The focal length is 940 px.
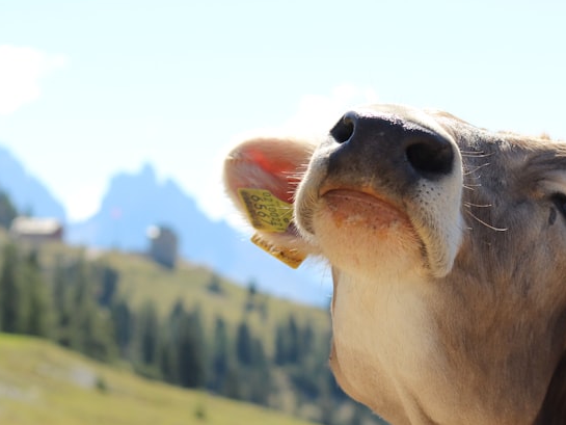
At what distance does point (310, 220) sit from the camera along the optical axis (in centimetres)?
335

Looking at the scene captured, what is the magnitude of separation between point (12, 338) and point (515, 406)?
6992 cm

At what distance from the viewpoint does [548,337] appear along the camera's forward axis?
3.81m

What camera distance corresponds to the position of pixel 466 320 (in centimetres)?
355

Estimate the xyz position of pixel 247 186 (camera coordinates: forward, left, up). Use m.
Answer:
(4.42, 0.16, 0.12)

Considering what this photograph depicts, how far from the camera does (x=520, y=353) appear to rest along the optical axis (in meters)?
3.71

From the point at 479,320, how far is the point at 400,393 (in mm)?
448

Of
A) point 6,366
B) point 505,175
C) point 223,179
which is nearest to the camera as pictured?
point 505,175

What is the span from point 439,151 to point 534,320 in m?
0.97

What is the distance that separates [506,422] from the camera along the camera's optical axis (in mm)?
3660

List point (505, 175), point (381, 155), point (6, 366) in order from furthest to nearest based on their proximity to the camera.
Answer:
point (6, 366) → point (505, 175) → point (381, 155)

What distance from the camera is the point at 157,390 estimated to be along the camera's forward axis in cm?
7882

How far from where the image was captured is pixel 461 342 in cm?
356

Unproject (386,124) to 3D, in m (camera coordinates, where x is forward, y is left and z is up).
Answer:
(3.11, -0.35, 0.29)

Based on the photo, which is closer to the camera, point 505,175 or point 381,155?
point 381,155

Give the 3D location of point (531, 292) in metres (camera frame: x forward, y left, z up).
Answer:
(3.71, -0.99, -0.32)

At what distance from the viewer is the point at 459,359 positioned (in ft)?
11.7

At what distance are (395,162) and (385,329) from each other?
2.55 ft

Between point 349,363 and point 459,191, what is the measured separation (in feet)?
3.13

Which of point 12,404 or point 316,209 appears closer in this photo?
point 316,209

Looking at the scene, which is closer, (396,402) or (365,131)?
(365,131)

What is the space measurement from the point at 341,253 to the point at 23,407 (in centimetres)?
4535

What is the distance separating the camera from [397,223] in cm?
315
